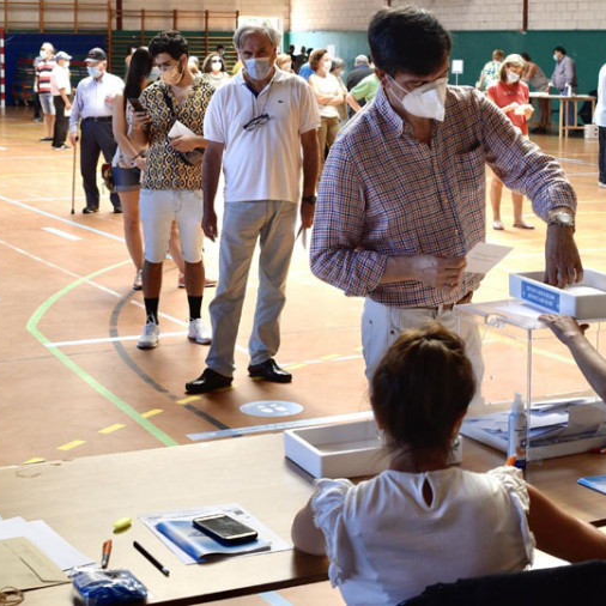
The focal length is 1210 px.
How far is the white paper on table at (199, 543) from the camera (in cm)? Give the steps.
Edge pixels: (139, 519), (291, 547)
Actual span parallel to the image plane ≈ 35.4 cm
Apparent span = √((291 - 139)² + (547 - 519)²) = 155 px
Depth = focal length · actual span / apparent span = 1210 · 35.4 / 155 = 276.3 cm
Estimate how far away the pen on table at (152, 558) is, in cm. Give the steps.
Edge pixels: (133, 542), (169, 575)
Actual span parallel to the image plane ≈ 10.6 cm
Apparent span = √((169 - 133)² + (575 - 542)²) = 49 px
Depth = focal length · actual span / apparent span = 1210 · 10.6 / 49 = 261.8 cm
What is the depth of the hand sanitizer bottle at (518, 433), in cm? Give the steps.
Edge pixels: (519, 393), (516, 467)
Actual span parallel to the image plane ≈ 19.2 cm
Apparent span = √((519 - 516)² + (467 - 393)²) = 74 px
Depth = focal length · actual span / apparent span = 1210 · 19.2 / 74 = 313.9 cm
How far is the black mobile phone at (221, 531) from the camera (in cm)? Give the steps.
Edge pixels: (192, 521), (258, 536)
Actual span parallel to the image plane ≈ 15.0 cm
Apparent span = √((258 - 192)² + (536 - 521)²) = 68 px
Depth = focal length · actual span / apparent span = 1210 · 15.0 / 68 = 266.9 cm
